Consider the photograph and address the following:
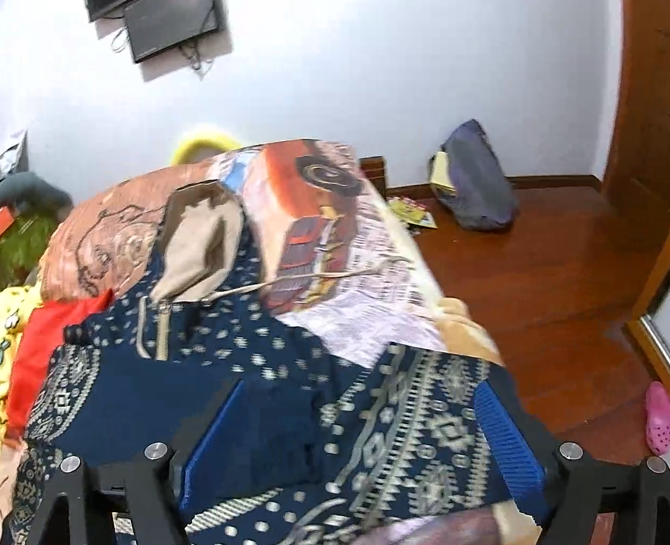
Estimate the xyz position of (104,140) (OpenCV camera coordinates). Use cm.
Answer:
(-108.7, -63.3, 118.1)

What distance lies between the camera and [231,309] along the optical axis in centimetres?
35.3

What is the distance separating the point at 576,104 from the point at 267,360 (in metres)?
1.861

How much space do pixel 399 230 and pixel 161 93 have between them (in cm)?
123.0

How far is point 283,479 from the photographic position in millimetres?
206

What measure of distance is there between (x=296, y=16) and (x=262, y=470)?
138.6cm

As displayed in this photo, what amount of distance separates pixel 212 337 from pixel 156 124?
1.308 metres

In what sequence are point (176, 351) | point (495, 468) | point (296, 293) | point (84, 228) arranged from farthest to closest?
point (84, 228) → point (296, 293) → point (176, 351) → point (495, 468)

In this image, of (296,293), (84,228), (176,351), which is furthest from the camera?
(84,228)

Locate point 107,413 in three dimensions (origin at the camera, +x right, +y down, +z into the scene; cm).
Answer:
(-25.5, 14.7, 27.6)

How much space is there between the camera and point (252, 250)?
1.563ft

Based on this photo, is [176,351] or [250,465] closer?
[250,465]

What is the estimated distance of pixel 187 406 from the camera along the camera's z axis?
0.889 feet

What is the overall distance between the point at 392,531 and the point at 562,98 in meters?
1.839

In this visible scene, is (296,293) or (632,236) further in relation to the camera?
(632,236)

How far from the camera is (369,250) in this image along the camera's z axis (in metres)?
0.497

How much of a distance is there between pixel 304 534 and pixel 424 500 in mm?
86

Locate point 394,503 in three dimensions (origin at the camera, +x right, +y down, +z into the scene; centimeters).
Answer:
(3.8, 15.8, 18.3)

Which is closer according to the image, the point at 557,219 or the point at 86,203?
the point at 86,203

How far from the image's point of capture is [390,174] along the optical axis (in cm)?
147.5

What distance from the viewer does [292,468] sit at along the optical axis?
0.211 meters

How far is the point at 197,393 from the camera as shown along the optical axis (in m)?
0.279

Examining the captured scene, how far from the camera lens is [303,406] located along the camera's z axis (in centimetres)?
24.7
